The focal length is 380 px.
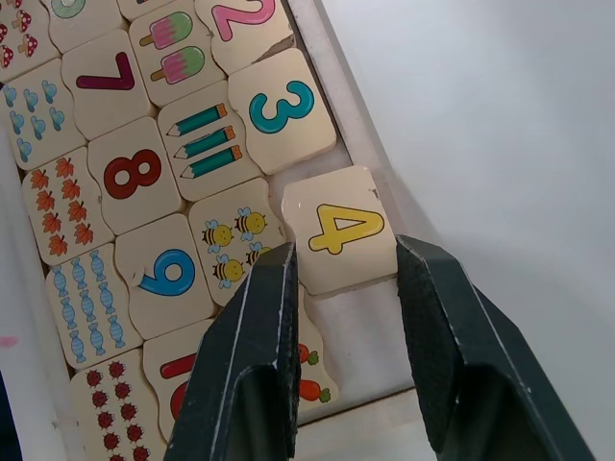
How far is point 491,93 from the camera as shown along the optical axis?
11.2cm

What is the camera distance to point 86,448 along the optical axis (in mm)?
119

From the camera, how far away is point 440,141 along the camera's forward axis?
0.11m

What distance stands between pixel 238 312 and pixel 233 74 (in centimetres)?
8.5

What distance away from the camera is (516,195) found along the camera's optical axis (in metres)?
0.11

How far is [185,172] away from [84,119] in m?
0.04

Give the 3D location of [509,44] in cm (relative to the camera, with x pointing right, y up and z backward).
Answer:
(6.2, 5.5, -11.2)

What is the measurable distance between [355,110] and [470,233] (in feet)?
0.17

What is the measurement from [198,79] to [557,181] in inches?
4.58

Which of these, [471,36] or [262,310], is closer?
[262,310]

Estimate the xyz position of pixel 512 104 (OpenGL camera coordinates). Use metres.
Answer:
(0.062, 0.036, -0.110)

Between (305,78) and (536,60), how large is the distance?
0.231ft

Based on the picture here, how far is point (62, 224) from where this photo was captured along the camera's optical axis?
5.02 inches

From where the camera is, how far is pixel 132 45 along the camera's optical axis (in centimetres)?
13.0

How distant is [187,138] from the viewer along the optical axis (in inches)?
4.84

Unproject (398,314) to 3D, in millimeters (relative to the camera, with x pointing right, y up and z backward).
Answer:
(27, -26, -109)

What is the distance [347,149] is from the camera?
0.379 feet

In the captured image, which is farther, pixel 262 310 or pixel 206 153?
pixel 206 153

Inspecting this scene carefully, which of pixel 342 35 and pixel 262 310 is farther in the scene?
pixel 342 35

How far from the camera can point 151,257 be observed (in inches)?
4.75

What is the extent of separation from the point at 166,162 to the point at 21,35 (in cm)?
8.0
